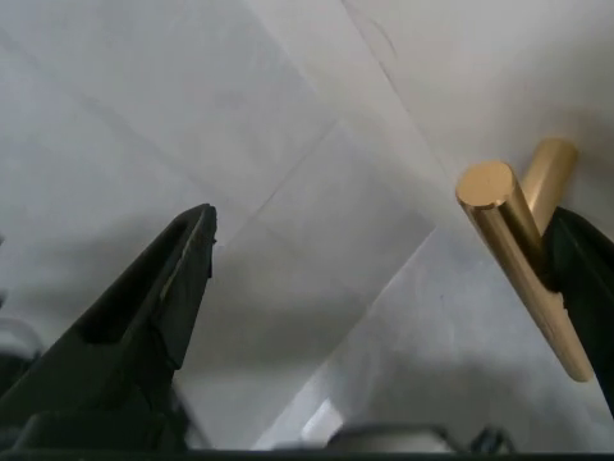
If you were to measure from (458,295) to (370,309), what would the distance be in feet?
0.60

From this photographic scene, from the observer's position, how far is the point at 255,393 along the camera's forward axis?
0.84 metres

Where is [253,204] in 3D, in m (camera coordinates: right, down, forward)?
(-0.075, -0.038, 0.624)

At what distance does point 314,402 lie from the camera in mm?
893

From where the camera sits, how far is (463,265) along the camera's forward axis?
2.697 feet

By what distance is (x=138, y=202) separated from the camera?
552mm

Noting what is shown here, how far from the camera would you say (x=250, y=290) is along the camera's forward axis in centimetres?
69.9

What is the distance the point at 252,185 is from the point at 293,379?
1.507 feet

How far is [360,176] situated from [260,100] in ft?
0.70

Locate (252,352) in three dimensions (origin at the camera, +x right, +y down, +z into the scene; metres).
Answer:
(-0.097, 0.224, 0.780)

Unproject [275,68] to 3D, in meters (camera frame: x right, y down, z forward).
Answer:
(-0.039, -0.208, 0.543)

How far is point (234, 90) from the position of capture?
53.6cm

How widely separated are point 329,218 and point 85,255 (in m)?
0.35

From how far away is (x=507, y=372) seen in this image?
0.69 m

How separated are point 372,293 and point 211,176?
1.396 feet

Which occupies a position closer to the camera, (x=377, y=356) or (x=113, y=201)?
(x=113, y=201)

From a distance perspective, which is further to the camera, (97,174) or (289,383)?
(289,383)

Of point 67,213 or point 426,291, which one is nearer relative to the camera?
point 67,213

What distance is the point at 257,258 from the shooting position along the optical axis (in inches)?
26.53

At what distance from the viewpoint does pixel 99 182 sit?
0.52 meters

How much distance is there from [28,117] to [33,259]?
0.17 metres
